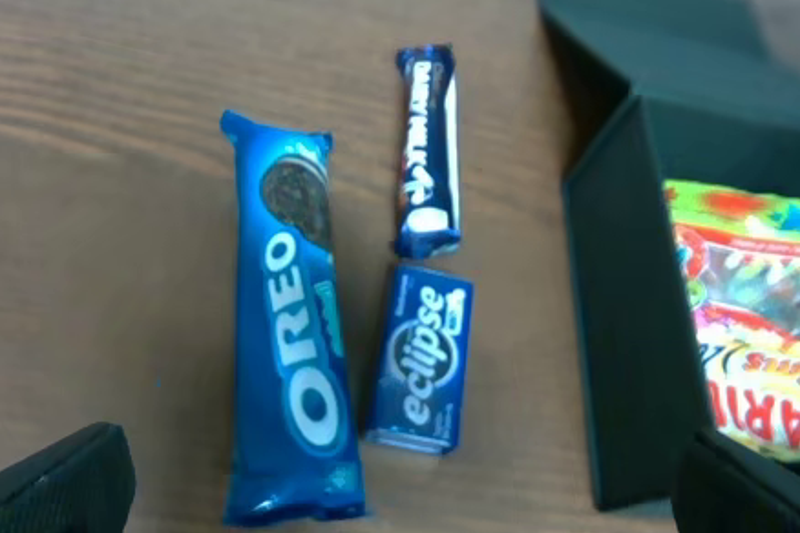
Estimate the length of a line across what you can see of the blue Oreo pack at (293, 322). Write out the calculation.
True size ≈ 16.2 cm
Edge pixels: (291, 129), (295, 516)
Apparent size = √((295 − 291)² + (516 − 129)²) = 387 px
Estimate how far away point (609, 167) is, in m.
0.303
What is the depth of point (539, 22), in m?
0.425
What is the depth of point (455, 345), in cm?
26.2
